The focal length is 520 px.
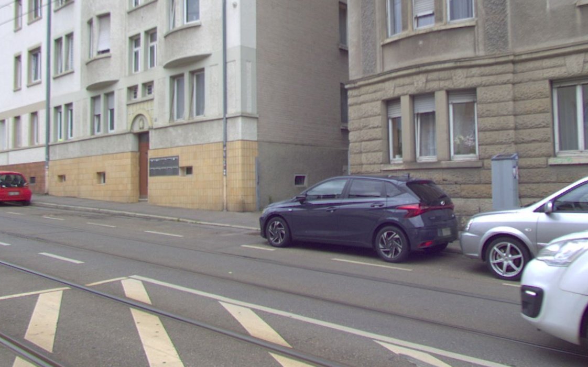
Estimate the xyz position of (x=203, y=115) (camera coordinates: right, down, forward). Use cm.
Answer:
(-311, -228, 1788)

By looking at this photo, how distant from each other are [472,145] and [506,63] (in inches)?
79.2

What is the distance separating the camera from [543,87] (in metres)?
11.1

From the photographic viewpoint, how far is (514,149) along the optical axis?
986cm

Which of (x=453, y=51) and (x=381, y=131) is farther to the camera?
(x=381, y=131)

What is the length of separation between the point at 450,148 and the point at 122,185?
14.1 metres

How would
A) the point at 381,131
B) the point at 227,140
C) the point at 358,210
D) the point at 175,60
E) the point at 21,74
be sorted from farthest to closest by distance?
the point at 21,74 > the point at 175,60 > the point at 227,140 > the point at 381,131 > the point at 358,210

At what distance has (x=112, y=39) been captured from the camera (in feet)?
71.3

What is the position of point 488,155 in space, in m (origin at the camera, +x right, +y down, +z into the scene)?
(4.37, -0.62, 11.71)

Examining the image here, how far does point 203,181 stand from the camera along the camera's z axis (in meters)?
18.0

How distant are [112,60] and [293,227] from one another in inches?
589

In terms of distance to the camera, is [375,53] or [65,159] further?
[65,159]

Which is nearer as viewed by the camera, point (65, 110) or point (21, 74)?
point (65, 110)

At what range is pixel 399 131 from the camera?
13828 mm

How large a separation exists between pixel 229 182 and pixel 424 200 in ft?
30.8

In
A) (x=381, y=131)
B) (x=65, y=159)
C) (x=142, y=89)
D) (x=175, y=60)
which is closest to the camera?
(x=381, y=131)

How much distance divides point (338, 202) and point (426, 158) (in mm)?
3962

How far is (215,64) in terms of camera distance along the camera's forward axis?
1759 centimetres

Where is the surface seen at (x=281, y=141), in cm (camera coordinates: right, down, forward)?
(-42, -145, 1819)

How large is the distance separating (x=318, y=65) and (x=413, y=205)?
484 inches

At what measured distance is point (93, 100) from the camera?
23366 mm

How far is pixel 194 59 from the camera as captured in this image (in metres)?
18.3

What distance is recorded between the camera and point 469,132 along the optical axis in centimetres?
1245
